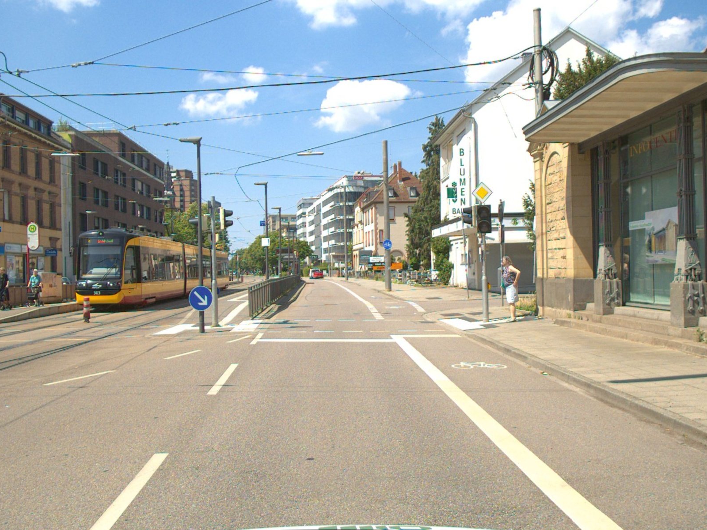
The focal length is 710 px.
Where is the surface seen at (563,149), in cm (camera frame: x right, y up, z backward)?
(518, 273, -1776)

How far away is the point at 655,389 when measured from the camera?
8.94 meters

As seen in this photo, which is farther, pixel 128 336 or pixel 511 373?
pixel 128 336

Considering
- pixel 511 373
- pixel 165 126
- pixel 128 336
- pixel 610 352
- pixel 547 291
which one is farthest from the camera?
pixel 165 126

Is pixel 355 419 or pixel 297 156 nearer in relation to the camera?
pixel 355 419

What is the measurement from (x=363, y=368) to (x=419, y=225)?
5947 cm

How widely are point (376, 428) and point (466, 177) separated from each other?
1414 inches

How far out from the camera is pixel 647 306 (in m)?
14.7

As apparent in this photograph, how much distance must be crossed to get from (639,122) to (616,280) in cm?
335

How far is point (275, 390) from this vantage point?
31.2ft

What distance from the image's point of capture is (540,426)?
23.9ft

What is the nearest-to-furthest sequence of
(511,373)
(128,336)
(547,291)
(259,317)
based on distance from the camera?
(511,373) → (128,336) → (547,291) → (259,317)

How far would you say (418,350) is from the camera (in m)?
14.2

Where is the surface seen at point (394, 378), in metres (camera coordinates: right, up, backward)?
(0.59, -1.58, -10.43)

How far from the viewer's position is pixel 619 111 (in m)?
13.7

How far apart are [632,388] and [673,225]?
224 inches

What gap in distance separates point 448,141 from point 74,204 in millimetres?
37795

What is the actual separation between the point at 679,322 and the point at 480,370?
3765 mm

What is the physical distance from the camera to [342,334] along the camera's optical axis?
17.3 m

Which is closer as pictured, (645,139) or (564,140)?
(645,139)

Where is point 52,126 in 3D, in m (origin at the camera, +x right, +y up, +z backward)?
(-26.23, 11.51, -61.61)

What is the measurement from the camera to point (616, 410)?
332 inches

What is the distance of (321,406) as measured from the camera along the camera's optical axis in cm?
831
